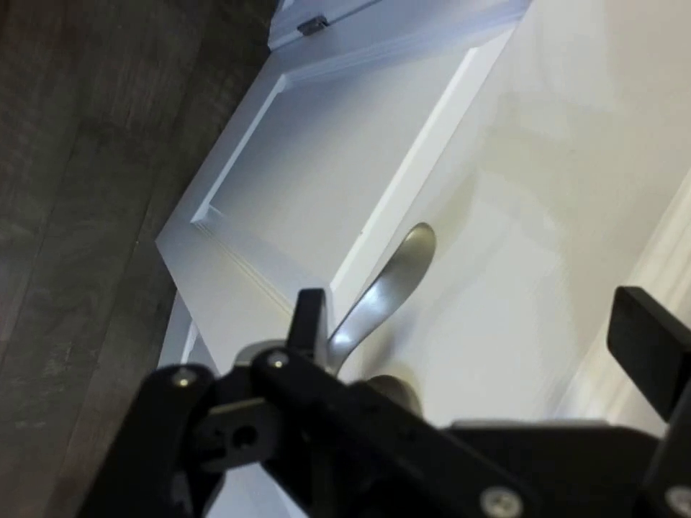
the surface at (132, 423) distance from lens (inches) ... 3.8
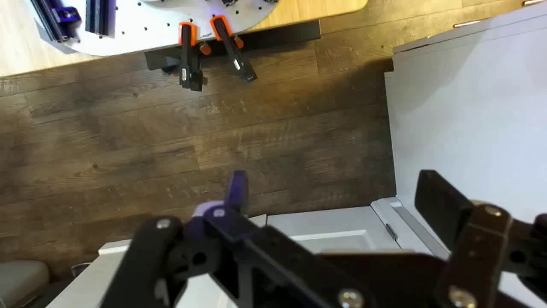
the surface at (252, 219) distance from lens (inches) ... 54.4
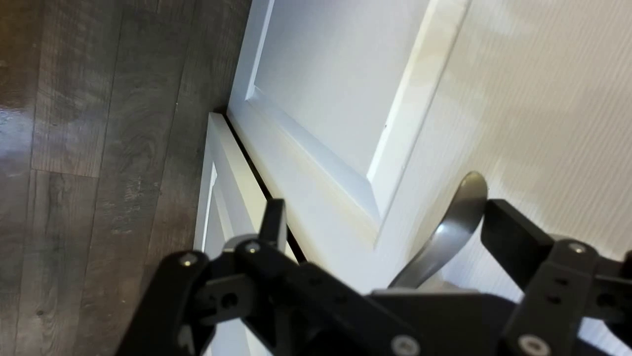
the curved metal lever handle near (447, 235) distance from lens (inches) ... 6.6
